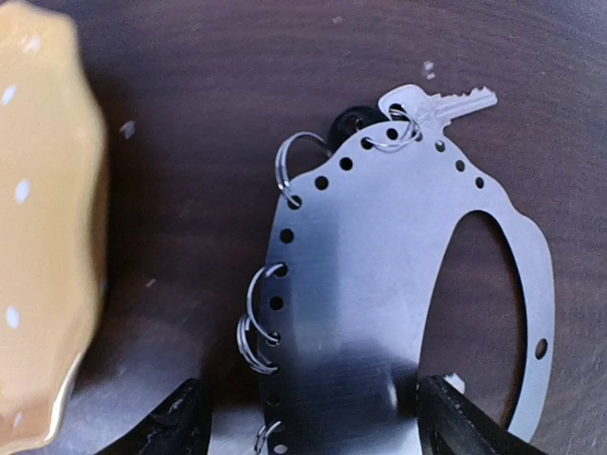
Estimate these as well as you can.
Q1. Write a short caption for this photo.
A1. A flat grey metal plate with holes and rings along its edge lies on a dark wooden surface in front of a gripper.

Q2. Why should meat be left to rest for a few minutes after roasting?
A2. Resting helps the meat hold on to its juices when it is cut.

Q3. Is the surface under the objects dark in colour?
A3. Yes, the surface is a dark brown.

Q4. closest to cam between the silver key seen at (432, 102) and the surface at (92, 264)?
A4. The surface at (92, 264) is the nearer one.

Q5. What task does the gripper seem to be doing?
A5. Reaching for or handling a flat metal key holder

